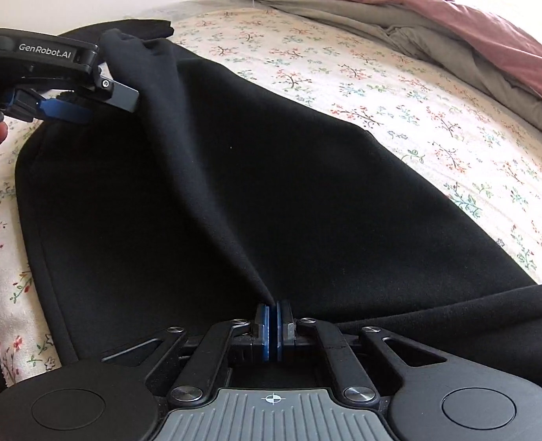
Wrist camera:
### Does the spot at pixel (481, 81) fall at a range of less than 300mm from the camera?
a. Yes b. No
b. No

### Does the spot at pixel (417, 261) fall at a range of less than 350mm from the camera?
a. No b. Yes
b. Yes

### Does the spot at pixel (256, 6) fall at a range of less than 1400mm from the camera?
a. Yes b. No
a. Yes

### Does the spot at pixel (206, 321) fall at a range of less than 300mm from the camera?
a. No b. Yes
b. Yes

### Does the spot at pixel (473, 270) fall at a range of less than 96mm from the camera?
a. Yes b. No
b. No

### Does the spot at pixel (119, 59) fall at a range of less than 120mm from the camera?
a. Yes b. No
b. No

